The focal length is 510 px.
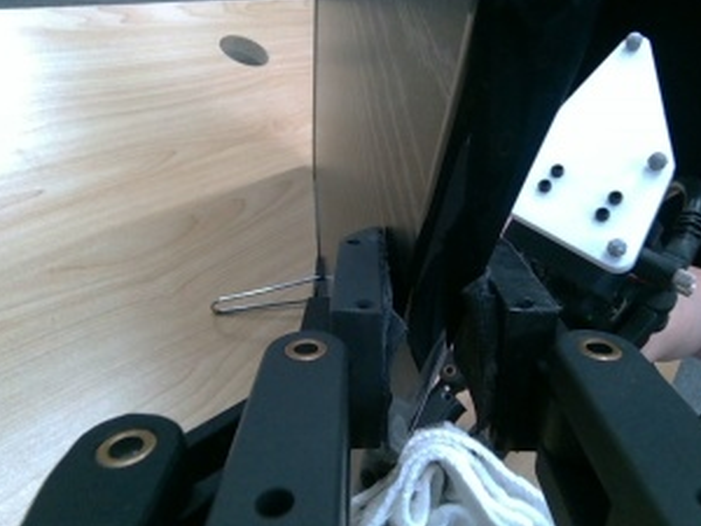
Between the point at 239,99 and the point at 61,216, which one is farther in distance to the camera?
the point at 239,99

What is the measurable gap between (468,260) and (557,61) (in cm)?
3.4

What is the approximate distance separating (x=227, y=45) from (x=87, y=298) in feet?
1.044

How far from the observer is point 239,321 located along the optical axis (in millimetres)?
327

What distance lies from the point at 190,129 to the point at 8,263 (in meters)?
0.175

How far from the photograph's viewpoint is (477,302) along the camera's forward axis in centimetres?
8.6

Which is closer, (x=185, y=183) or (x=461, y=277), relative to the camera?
(x=461, y=277)

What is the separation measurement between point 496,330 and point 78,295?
28.0 cm

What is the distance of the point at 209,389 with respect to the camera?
293mm

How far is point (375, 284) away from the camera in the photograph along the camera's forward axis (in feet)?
0.291

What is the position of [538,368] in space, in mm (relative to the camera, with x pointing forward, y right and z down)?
(79, 30, 17)

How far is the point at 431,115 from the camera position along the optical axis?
0.078m

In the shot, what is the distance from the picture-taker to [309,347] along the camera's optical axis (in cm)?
7.7

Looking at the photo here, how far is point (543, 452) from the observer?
0.077 metres

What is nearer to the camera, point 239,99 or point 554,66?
point 554,66

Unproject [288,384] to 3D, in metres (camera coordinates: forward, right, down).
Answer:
(0.068, -0.008, 0.016)

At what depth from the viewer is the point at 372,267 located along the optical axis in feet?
0.313
